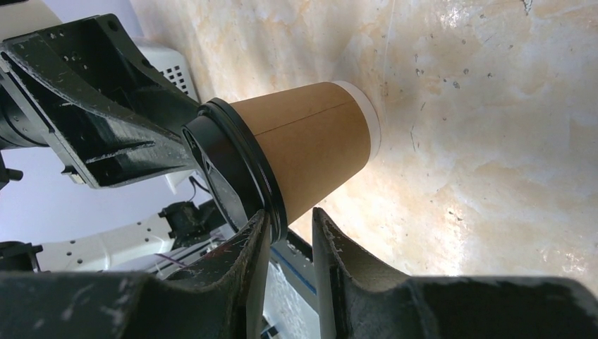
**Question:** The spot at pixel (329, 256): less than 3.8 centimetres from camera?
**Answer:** no

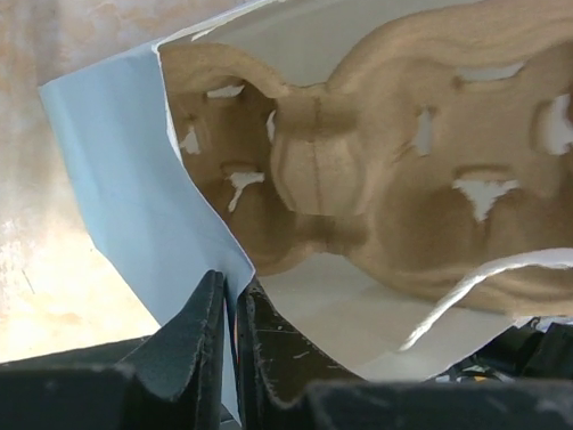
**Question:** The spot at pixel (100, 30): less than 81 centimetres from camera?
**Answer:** yes

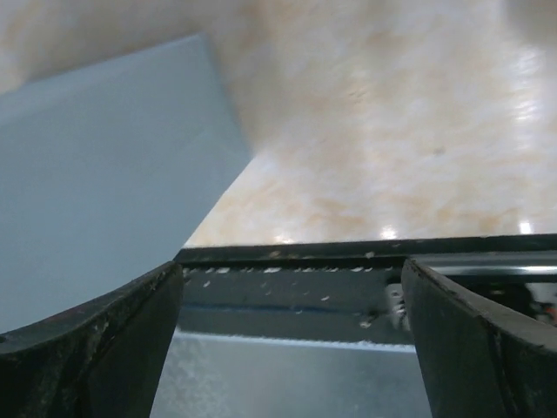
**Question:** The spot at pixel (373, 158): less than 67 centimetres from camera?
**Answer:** yes

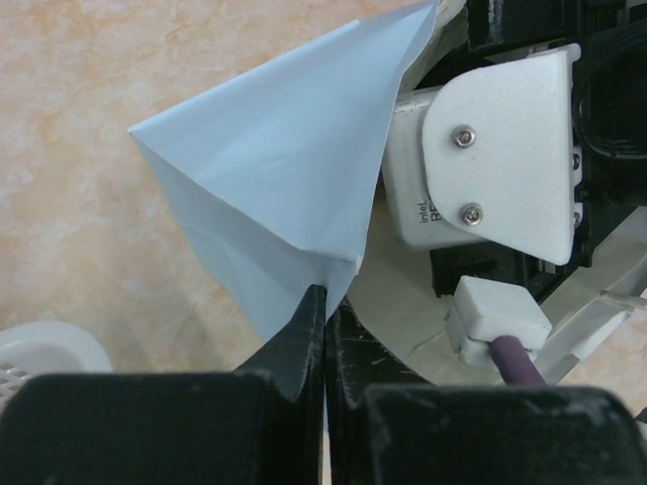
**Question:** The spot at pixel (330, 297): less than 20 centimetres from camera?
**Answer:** yes

